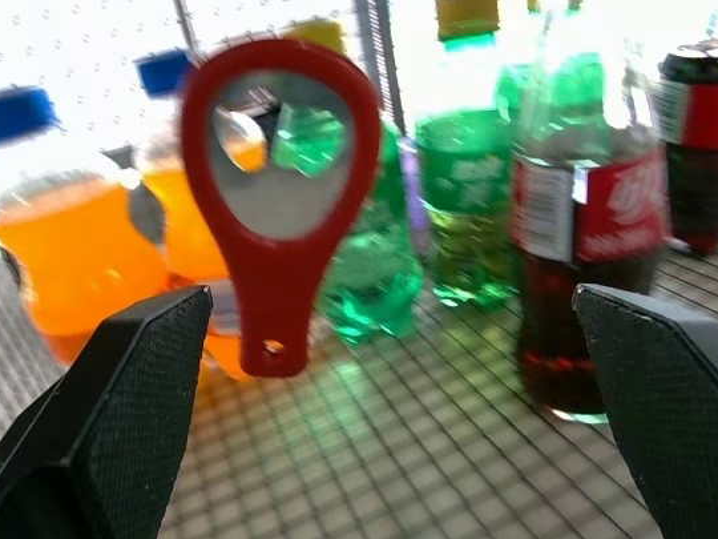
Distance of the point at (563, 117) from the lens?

191 mm

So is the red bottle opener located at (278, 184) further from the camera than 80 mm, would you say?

yes

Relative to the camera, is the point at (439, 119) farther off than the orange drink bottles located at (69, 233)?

yes

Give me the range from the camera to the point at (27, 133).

196 mm

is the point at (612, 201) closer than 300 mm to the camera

yes

